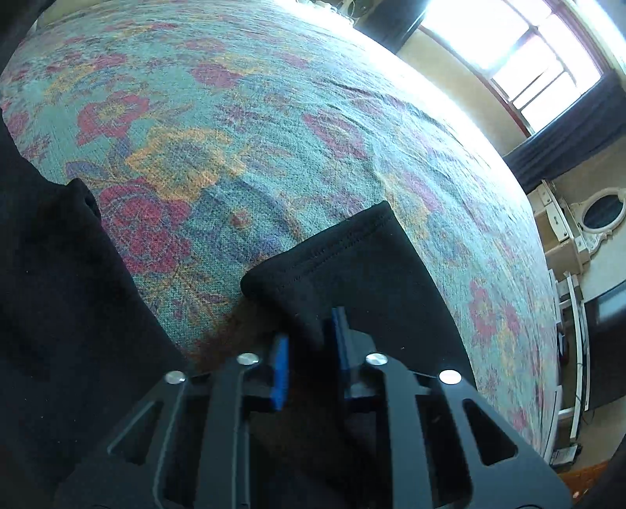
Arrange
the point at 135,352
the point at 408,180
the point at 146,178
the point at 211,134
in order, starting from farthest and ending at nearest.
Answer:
the point at 408,180 → the point at 211,134 → the point at 146,178 → the point at 135,352

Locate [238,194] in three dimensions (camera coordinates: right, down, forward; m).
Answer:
(-0.038, -0.029, 0.114)

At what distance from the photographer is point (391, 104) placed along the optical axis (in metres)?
0.30

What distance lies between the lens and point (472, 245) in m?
0.23

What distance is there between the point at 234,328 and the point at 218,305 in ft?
0.04

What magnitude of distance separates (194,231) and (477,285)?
0.25 metres

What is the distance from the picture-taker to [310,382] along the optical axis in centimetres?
9.8

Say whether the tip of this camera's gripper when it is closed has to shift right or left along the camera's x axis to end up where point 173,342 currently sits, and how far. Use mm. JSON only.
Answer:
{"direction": "left", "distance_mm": 56}

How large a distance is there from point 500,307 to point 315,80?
0.35 meters

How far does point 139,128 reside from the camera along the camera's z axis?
99mm

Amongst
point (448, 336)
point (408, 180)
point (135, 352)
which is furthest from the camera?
point (408, 180)

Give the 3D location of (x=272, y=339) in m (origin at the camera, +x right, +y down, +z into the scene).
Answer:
(-0.016, 0.032, 0.084)

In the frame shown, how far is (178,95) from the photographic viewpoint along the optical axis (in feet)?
0.40

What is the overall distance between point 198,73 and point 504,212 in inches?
22.78

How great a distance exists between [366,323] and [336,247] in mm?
43

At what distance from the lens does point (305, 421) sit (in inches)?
3.53

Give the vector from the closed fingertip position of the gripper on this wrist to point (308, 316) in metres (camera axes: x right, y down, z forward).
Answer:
(-0.004, -0.009, -0.028)

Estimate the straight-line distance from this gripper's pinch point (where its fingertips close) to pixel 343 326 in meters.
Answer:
0.04

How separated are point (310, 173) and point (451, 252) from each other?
0.15 meters

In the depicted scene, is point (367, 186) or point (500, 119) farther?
point (500, 119)

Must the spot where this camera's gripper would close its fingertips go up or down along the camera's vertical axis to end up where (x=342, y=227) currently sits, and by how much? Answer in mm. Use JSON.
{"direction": "up", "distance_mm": 51}

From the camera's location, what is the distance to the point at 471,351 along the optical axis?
0.541ft

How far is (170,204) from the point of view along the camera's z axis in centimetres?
9.6

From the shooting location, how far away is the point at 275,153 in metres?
0.14

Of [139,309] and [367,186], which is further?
[367,186]

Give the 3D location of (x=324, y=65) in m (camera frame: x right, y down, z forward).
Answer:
(0.014, -0.268, 0.266)

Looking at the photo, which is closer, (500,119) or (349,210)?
(349,210)
